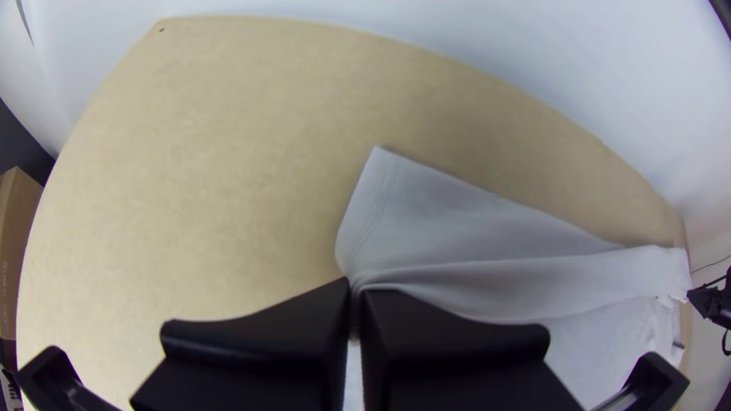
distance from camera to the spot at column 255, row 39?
7.8 inches
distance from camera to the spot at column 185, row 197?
5.4 inches
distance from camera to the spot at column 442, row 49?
10.1 inches
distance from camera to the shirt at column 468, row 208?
6.2 inches
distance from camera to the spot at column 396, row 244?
5.6 inches
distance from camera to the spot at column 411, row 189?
6.1 inches
